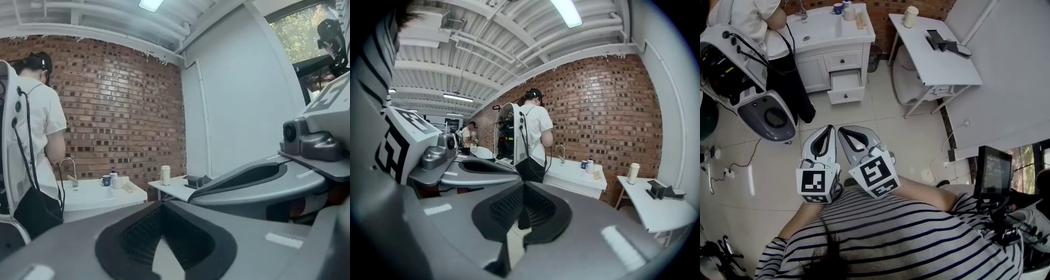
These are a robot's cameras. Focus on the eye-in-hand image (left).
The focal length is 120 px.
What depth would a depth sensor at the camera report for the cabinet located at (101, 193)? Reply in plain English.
Roughly 75 cm.
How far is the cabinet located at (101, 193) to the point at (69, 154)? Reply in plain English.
53 cm
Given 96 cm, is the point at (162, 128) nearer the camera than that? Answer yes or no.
No
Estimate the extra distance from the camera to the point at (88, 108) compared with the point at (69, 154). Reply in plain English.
Looks like 17 cm.
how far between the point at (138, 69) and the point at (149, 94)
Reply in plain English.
41 cm
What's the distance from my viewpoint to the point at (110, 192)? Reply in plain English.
78 cm from the camera.
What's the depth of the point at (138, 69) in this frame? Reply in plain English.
The depth is 147 cm.
